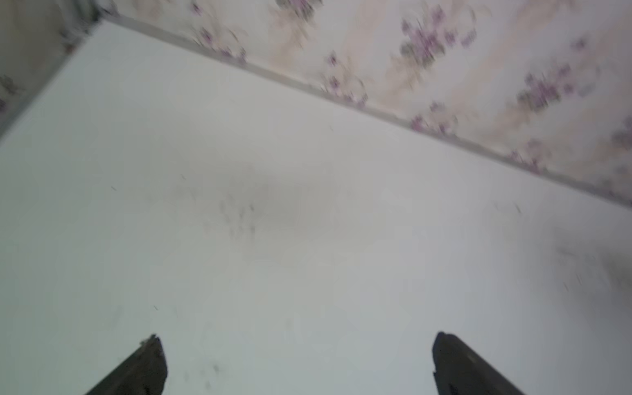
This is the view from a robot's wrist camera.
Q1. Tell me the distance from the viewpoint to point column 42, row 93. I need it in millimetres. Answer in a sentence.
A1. The range from the camera to point column 42, row 93 is 336 millimeters.

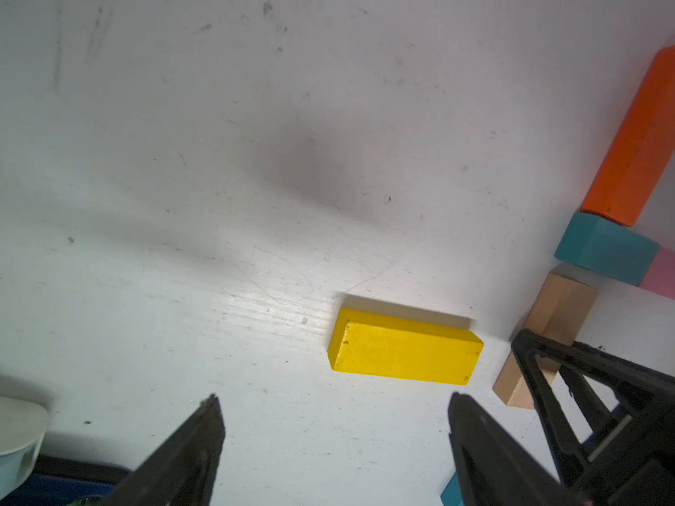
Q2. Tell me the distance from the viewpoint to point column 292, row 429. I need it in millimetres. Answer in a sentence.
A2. The range from the camera to point column 292, row 429 is 178 millimeters.

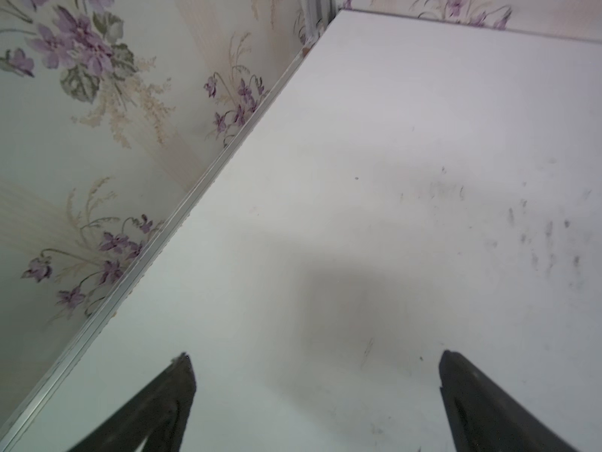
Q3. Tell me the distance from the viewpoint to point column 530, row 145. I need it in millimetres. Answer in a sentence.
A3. The range from the camera to point column 530, row 145 is 205 millimeters.

